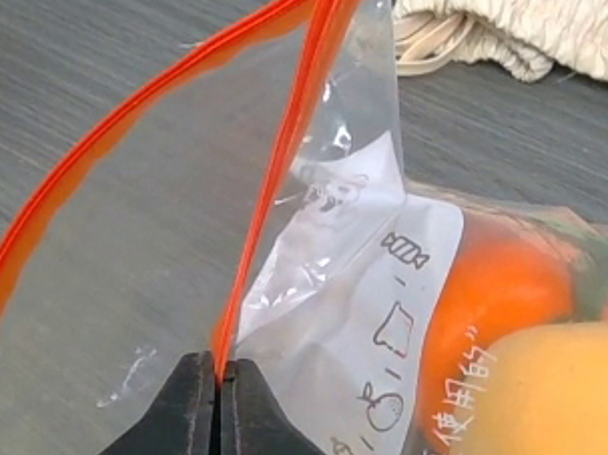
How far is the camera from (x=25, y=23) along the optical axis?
0.466 meters

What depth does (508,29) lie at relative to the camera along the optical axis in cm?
39.1

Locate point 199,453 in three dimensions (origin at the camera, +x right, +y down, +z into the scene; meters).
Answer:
(-0.012, 0.027, 0.092)

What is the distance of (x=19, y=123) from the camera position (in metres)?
0.422

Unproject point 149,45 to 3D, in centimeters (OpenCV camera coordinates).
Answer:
(-8.8, -10.2, 44.5)

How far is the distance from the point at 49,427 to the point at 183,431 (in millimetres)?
197

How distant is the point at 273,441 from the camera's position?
0.322ft

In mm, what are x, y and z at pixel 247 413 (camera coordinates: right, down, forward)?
(-8, 26, 110)

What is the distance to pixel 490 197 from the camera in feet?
1.215

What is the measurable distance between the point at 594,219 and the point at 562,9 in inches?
4.13

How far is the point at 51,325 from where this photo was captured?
293mm

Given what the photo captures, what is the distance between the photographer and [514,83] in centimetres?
40.5

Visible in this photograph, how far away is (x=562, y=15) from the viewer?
0.391 metres

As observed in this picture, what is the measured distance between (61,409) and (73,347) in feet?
0.080

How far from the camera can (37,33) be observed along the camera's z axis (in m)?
0.461
